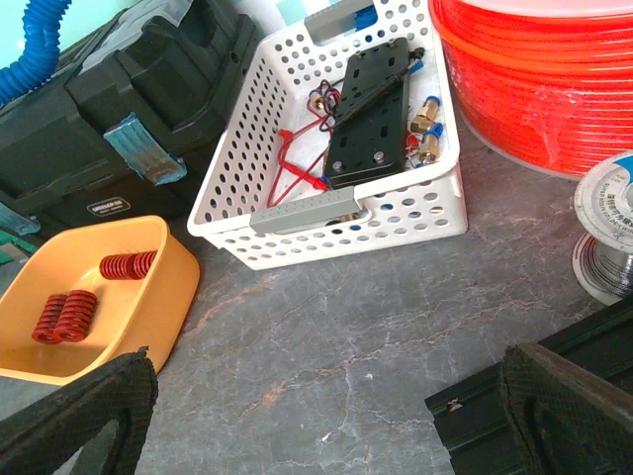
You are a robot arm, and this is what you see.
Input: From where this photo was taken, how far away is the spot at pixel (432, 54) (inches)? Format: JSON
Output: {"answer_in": 16.3}
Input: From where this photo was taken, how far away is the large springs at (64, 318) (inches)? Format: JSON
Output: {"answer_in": 16.0}
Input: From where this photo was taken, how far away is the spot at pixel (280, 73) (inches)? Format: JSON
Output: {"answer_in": 18.7}
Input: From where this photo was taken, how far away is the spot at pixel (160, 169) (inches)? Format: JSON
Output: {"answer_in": 14.9}
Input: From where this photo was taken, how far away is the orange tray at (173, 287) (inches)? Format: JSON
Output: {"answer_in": 13.7}
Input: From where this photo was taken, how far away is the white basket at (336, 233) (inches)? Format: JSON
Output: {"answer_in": 11.4}
